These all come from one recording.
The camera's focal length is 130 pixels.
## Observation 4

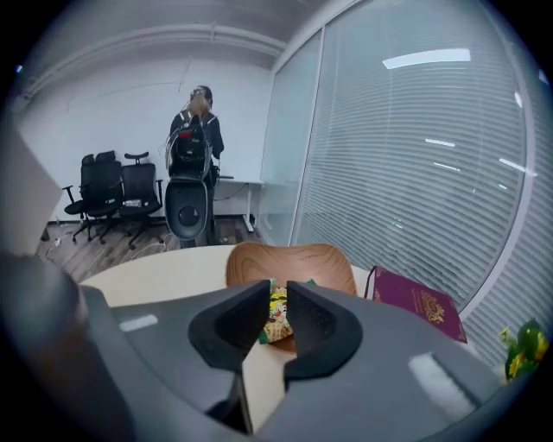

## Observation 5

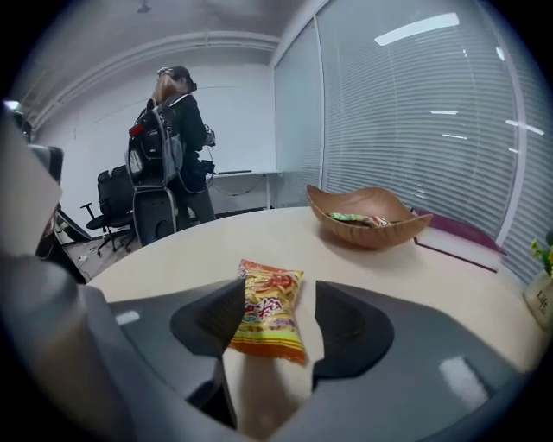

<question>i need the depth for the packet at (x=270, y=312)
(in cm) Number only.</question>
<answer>9.3</answer>
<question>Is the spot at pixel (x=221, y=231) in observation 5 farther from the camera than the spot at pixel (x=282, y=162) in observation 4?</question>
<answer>no</answer>
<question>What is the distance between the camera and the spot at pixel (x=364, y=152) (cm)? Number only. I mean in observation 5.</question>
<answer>62.2</answer>
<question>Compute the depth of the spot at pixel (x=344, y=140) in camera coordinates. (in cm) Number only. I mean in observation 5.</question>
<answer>73.5</answer>
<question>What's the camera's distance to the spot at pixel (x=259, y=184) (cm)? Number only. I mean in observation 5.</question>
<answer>200.4</answer>
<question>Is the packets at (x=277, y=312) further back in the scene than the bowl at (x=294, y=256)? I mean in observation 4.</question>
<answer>no</answer>
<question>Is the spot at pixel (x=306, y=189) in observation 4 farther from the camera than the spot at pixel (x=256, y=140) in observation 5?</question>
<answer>no</answer>
